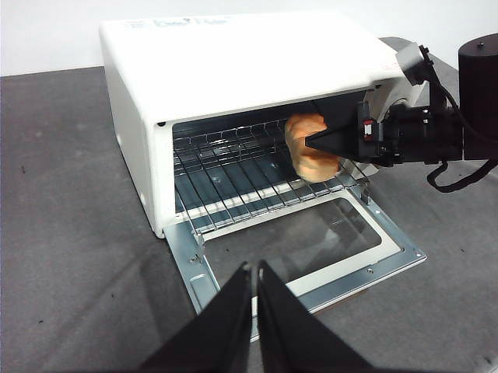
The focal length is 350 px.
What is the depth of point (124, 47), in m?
0.38
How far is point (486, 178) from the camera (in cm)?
65.3
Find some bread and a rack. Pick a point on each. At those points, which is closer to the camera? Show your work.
Bread: pixel (317, 166), depth: about 46.9 cm
Rack: pixel (236, 176), depth: about 52.1 cm
Depths: 46.9 < 52.1
Answer: bread
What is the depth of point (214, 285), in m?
0.38
